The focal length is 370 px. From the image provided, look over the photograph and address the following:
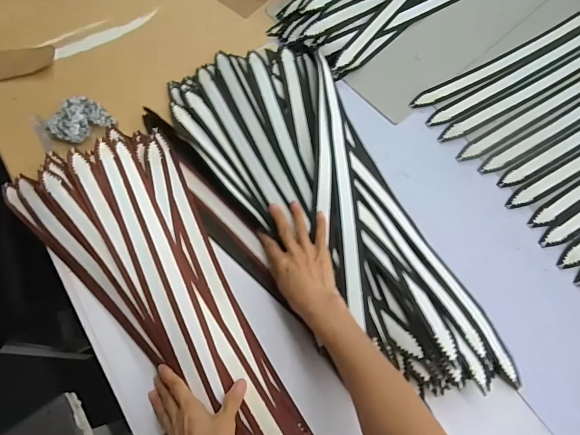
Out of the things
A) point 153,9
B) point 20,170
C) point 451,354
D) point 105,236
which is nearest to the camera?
point 451,354

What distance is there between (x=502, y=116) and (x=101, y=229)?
2.414 feet

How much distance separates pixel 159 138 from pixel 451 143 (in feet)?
1.703

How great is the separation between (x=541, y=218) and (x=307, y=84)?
45.8cm

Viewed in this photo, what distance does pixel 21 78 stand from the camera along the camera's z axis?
68.7 centimetres

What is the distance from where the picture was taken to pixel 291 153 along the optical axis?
607mm

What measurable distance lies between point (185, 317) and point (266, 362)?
0.421 ft

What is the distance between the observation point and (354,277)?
0.521 m

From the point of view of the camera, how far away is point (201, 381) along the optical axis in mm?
458

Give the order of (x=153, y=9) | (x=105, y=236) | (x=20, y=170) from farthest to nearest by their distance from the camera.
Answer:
(x=153, y=9), (x=20, y=170), (x=105, y=236)

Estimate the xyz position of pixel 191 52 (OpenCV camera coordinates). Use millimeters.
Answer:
(-196, -329, 744)

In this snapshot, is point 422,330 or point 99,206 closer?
point 422,330

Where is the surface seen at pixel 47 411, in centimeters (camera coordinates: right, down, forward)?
(-24.1, 19.2, 37.0)

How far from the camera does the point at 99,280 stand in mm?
532

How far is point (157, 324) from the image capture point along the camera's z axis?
49.1 cm

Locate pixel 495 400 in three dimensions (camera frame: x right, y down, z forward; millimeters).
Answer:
(289, 258, 526)

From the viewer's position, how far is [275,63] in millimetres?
680

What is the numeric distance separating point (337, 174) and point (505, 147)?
33.4cm

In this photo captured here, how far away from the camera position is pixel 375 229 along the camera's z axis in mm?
558

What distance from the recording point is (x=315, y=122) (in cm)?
62.3

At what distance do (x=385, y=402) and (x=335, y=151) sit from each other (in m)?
0.372

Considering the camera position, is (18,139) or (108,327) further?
(18,139)
